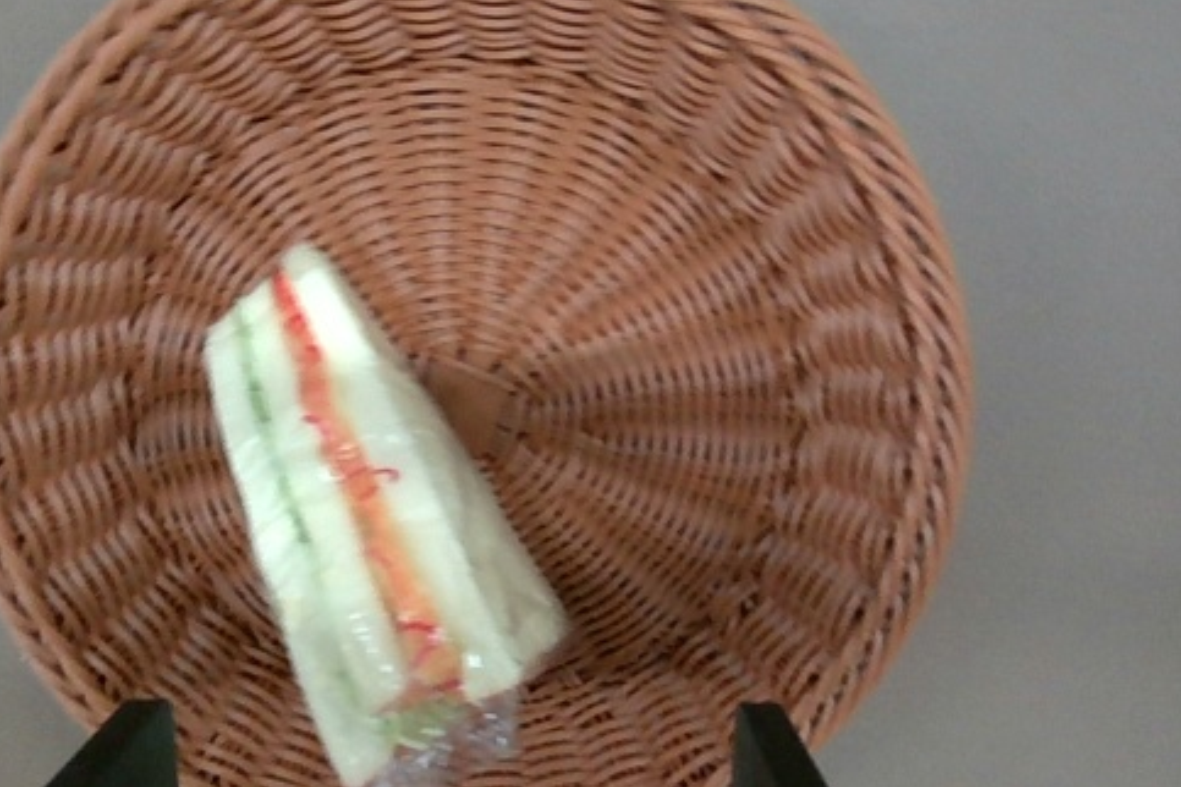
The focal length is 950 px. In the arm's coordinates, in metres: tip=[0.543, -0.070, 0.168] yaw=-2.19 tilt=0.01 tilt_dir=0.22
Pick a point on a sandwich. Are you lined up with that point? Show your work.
Sandwich: at (375, 543)
Going straight down, the gripper lands at: (479, 610)
Error right in the image ≈ -0.026 m
Error up in the image ≈ 0.011 m
Image right, in the arm's axes = (cos(yaw), sin(yaw)) = (cos(-2.19), sin(-2.19)) = (-0.580, -0.814)
Image up, in the arm's axes = (-sin(yaw), cos(yaw)) = (0.814, -0.580)
Move = error right × image right + error up × image up = -0.026 × (-0.580, -0.814) + 0.011 × (0.814, -0.580) = (0.024, 0.015) m
Goal = tip + move = (0.543, -0.070) + (0.024, 0.015) = (0.567, -0.055) m
Length of the move = √(0.024² + 0.015²) = 0.028 m
Lined up (within 0.02 m)? 0.028 ≥ 0.02, so no
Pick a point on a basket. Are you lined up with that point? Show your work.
Basket: at (722, 255)
Going straight down, the gripper lands at: (479, 610)
Error right in the image ≈ 0.073 m
Error up in the image ≈ 0.079 m
Image right, in the arm's axes = (cos(yaw), sin(yaw)) = (cos(-2.19), sin(-2.19)) = (-0.580, -0.814)
Image up, in the arm's axes = (-sin(yaw), cos(yaw)) = (0.814, -0.580)
Move = error right × image right + error up × image up = 0.073 × (-0.580, -0.814) + 0.079 × (0.814, -0.580) = (0.022, -0.105) m
Goal = tip + move = (0.543, -0.070) + (0.022, -0.105) = (0.565, -0.175) m
Length of the move = √(0.022² + (-0.105)²) = 0.107 m
Lined up (within 0.02 m)? 0.107 ≥ 0.02, so no
